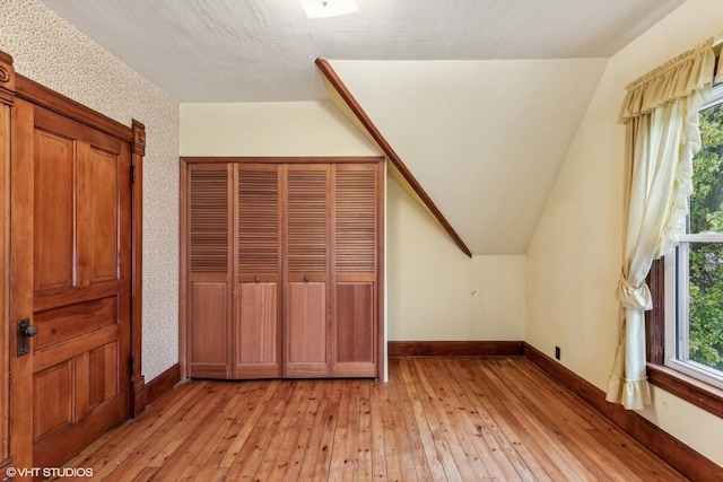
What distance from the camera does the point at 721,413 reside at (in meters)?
1.45

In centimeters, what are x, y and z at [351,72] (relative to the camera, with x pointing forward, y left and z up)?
(215, 7, 115)

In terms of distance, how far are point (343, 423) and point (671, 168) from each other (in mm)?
2379

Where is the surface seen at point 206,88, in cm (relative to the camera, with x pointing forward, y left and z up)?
(247, 122, 120)

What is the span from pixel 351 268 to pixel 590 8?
2217 mm

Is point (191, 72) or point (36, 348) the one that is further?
point (191, 72)

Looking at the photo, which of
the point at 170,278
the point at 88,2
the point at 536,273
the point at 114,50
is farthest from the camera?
the point at 536,273

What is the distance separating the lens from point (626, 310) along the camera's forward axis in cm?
185

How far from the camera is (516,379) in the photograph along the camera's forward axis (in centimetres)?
272

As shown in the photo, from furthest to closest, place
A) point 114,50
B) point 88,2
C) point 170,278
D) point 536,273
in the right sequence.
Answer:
point 536,273, point 170,278, point 114,50, point 88,2

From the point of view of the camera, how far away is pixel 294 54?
203 cm

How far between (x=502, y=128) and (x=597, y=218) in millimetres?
922

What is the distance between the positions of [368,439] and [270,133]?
2436mm

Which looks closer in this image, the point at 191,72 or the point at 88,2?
the point at 88,2

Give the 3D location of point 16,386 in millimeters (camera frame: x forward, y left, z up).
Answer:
(1466, 1608, -679)

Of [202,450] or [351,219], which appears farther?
[351,219]

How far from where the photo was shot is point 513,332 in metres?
3.28

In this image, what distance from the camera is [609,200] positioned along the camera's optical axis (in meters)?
2.09

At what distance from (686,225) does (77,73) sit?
350 cm

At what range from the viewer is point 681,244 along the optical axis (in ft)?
5.73

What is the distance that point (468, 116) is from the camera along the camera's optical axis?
2.31m

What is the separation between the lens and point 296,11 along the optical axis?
165cm

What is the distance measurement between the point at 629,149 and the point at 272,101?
102 inches
